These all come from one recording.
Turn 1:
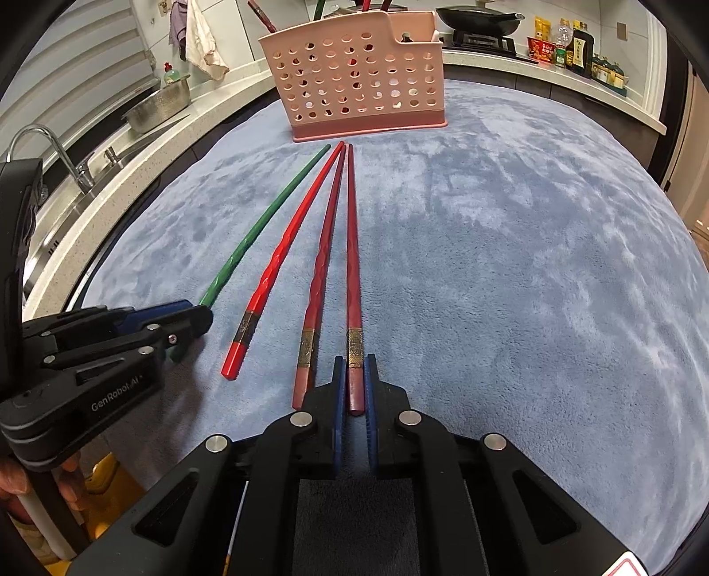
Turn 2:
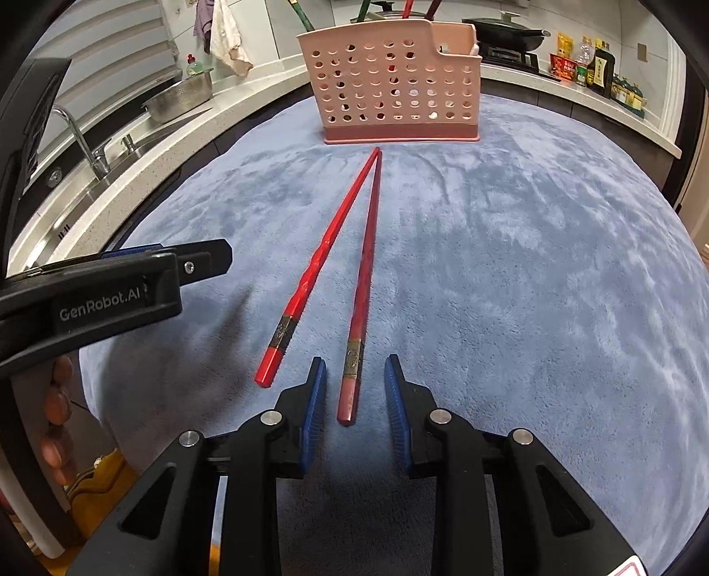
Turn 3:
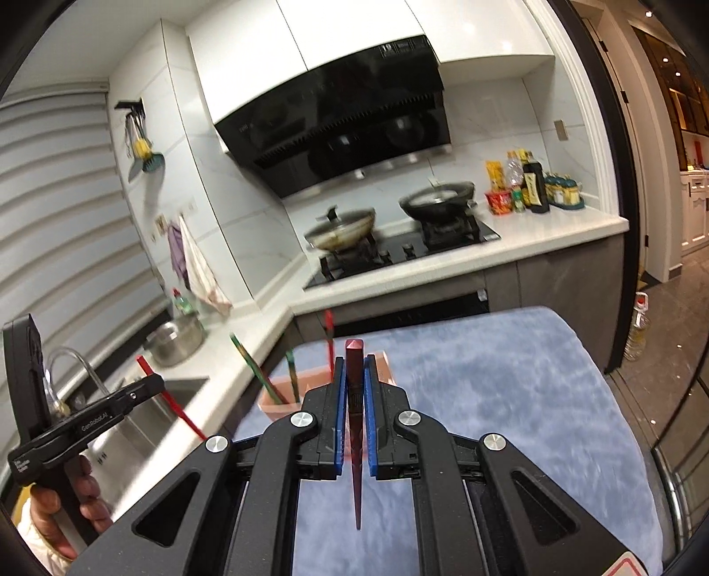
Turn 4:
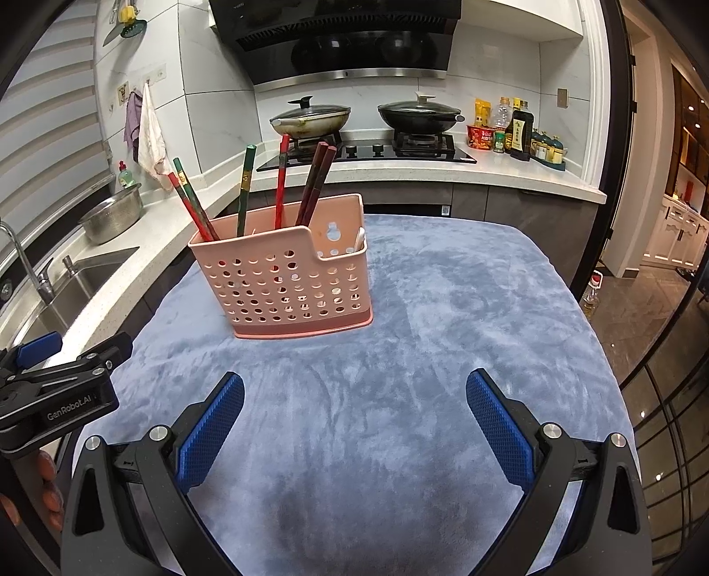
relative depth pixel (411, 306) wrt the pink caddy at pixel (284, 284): 6.5 centimetres
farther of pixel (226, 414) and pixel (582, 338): pixel (582, 338)
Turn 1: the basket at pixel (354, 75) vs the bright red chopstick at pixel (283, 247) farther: the basket
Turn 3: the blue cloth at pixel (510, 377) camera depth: 38.9 centimetres
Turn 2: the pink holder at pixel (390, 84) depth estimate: 21.6 centimetres
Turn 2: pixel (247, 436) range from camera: 6.7 centimetres
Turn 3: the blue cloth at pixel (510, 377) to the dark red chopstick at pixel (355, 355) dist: 39.7 centimetres
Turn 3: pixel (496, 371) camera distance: 41.6 centimetres
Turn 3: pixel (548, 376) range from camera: 35.0 centimetres
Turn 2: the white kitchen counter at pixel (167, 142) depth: 34.4 centimetres
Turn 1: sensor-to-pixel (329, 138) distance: 27.6 centimetres
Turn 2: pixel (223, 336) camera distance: 14.9 centimetres
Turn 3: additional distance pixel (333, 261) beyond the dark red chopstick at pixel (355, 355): 108.4 centimetres
